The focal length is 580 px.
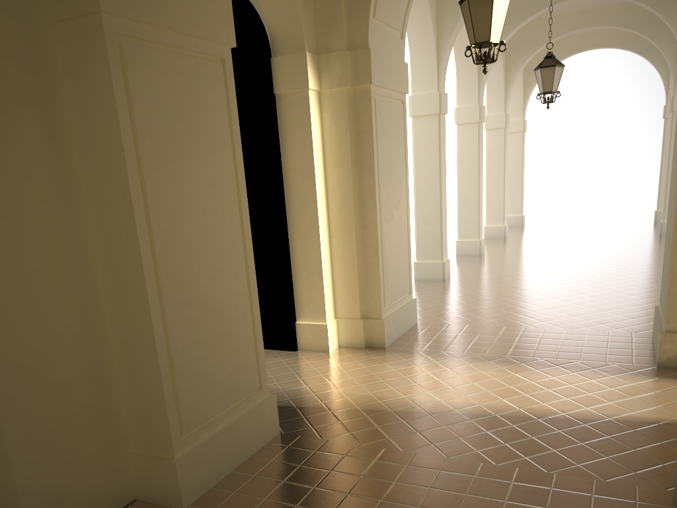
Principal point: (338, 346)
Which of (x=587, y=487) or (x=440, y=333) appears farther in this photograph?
(x=440, y=333)

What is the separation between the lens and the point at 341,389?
6989 mm

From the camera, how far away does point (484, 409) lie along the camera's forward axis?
6114 mm

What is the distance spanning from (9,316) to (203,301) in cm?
146

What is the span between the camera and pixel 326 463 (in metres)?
5.22

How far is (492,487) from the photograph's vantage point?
182 inches

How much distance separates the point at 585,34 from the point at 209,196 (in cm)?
2075

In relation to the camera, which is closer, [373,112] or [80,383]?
[80,383]

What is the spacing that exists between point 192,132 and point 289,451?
2.92m

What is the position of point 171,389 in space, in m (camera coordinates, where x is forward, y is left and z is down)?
(4.49, 1.29, 0.34)

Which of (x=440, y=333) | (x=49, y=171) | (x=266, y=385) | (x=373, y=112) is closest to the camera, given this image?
(x=49, y=171)

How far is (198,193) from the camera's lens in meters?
4.62

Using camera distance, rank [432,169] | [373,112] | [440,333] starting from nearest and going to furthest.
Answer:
[373,112]
[440,333]
[432,169]

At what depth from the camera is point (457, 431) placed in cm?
565

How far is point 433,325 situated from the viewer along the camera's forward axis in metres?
9.51

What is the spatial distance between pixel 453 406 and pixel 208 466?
2.73m

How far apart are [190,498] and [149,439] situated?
58 centimetres

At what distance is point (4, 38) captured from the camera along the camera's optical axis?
11.8ft

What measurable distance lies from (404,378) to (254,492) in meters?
2.93

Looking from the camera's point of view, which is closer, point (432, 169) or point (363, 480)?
point (363, 480)

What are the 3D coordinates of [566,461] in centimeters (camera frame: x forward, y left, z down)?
(495, -195, 98)

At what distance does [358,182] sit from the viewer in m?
7.99

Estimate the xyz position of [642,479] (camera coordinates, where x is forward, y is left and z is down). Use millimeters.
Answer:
(4600, -2414, 1055)
